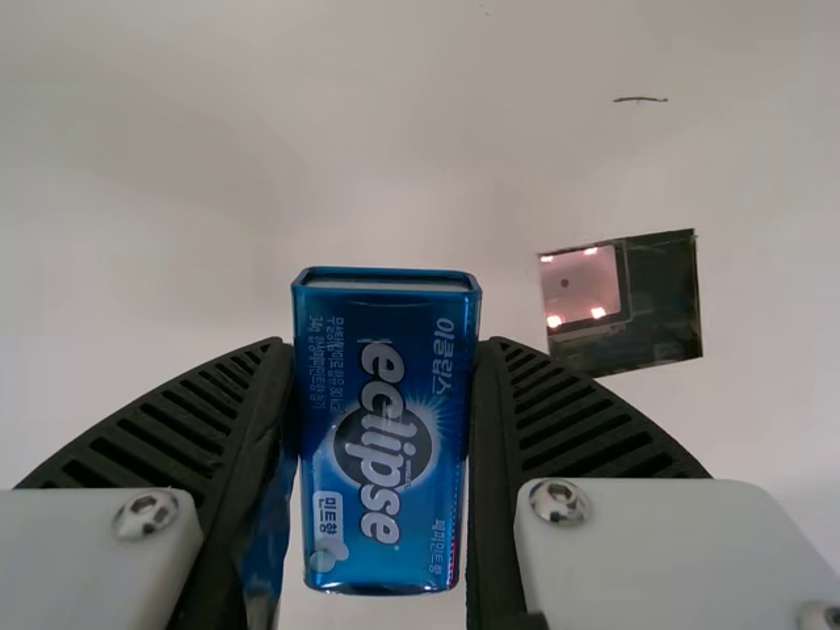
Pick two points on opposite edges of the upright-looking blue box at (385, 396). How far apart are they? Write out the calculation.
Actual span ~ 7.7 cm
Edges: (385, 269), (385, 593)
Apparent span = 593 - 269 = 324 px
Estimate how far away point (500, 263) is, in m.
0.22
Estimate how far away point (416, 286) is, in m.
0.11
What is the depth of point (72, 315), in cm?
20.8
